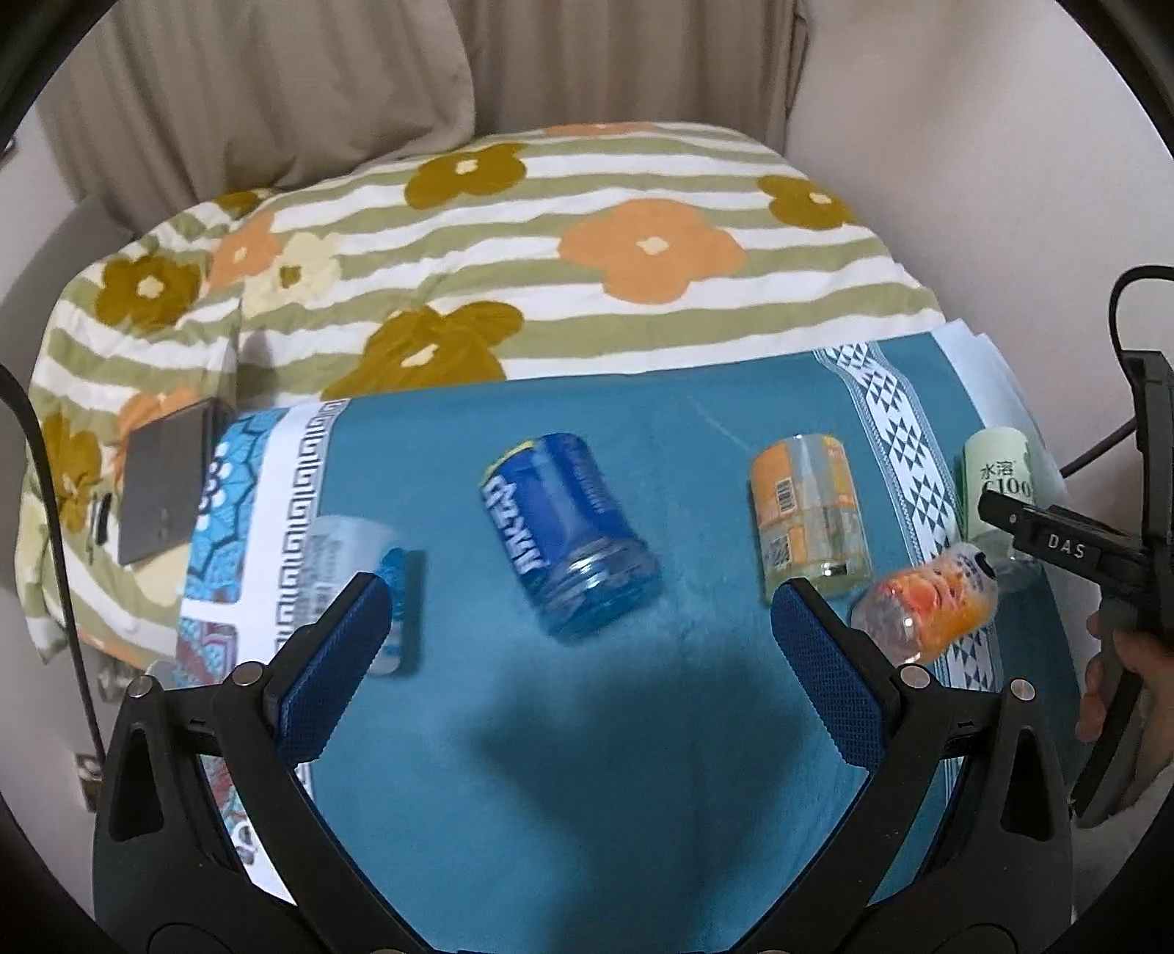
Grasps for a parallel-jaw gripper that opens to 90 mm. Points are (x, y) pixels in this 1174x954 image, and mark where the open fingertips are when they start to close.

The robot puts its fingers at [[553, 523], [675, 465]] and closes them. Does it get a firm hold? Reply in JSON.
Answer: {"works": false, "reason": "finger_hits_object"}

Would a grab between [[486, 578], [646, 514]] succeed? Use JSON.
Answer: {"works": true}

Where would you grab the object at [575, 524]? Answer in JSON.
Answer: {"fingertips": [[492, 575], [635, 506]]}

